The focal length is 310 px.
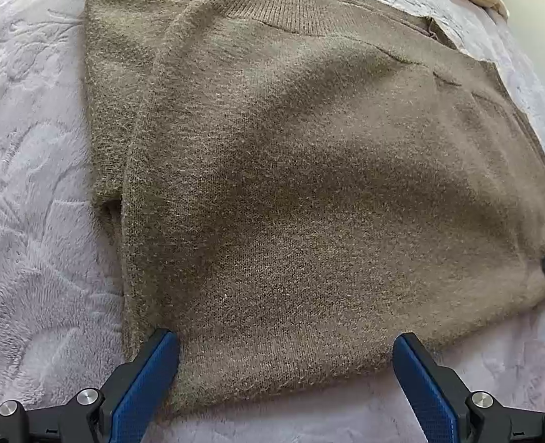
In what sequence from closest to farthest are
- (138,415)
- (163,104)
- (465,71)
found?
(138,415), (163,104), (465,71)

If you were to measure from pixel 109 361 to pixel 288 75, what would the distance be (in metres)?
0.141

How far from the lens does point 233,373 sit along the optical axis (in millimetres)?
97

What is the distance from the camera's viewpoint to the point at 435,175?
0.148 meters

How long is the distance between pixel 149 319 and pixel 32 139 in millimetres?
98

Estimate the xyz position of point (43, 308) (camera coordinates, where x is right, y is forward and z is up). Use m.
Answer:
(-0.085, 0.087, -0.029)

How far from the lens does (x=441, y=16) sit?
0.290 metres

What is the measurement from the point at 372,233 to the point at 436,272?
0.139 ft

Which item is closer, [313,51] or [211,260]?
[211,260]

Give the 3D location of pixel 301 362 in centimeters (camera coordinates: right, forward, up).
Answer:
(1.0, 10.3, -5.1)

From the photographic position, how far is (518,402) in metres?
0.137

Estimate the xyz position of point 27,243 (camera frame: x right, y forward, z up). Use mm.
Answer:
(-96, 92, -6)

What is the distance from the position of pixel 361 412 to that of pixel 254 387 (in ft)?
0.159

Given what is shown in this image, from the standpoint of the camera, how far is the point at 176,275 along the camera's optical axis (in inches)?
4.02

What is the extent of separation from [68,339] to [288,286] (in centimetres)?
8.6

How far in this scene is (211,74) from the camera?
128 millimetres

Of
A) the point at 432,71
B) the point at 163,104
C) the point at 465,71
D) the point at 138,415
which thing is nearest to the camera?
the point at 138,415

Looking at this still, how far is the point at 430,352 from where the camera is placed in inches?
4.78

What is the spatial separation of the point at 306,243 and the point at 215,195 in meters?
0.040

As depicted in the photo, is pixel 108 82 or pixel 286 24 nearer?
pixel 108 82

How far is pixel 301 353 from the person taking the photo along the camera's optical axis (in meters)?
0.104

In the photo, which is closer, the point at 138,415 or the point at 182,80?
the point at 138,415

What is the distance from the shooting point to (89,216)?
0.348ft
